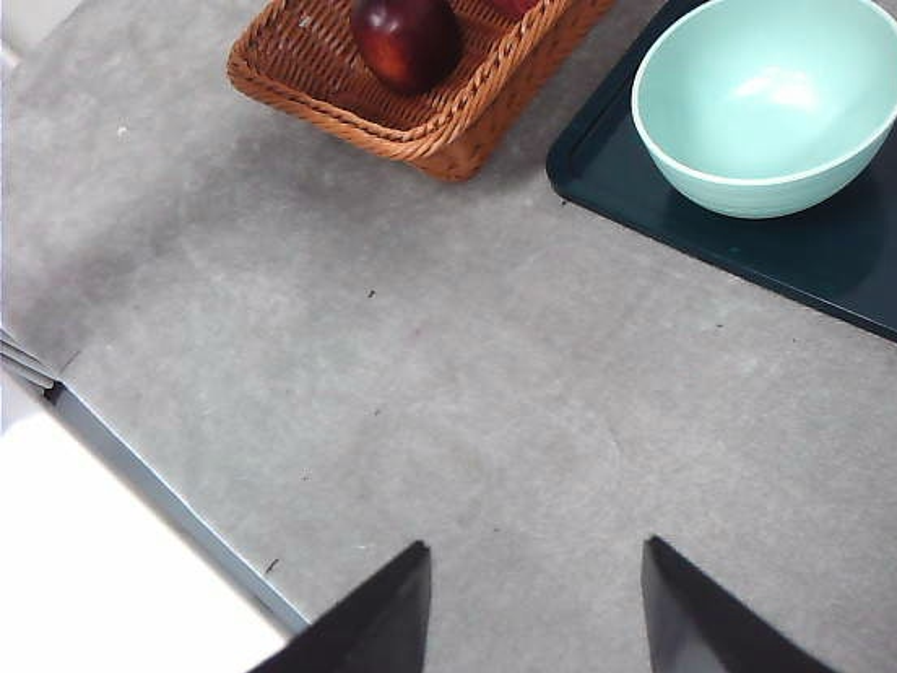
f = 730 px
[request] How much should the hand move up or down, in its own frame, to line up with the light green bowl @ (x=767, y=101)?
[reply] 2.9 in up
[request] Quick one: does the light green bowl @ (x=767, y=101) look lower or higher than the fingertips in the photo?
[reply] higher
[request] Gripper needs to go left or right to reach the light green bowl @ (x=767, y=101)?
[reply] right
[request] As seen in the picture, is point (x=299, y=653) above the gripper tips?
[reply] no
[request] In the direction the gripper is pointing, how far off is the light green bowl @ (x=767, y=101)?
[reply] around 12.1 in
